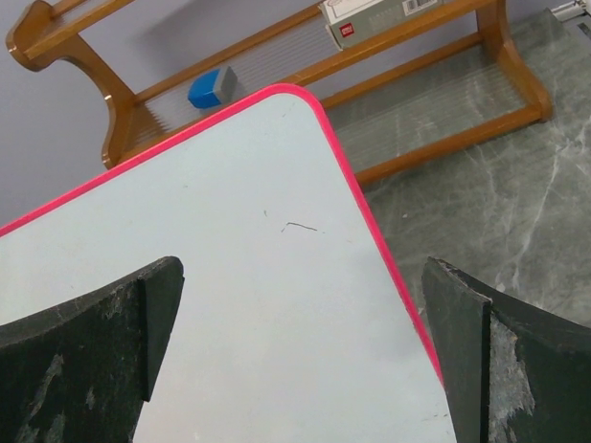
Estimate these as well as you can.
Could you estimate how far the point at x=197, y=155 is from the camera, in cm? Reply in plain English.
Its depth is about 26.4 cm.
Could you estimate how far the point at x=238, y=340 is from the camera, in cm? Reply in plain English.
Its depth is about 29.8 cm.
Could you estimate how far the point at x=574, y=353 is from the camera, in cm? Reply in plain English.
Its depth is about 6.0 cm.
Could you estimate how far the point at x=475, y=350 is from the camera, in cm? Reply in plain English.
Its depth is about 9.7 cm.
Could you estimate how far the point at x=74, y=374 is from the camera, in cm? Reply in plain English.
Its depth is about 8.7 cm.
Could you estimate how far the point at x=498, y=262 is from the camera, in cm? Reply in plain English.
Its depth is about 39.7 cm.
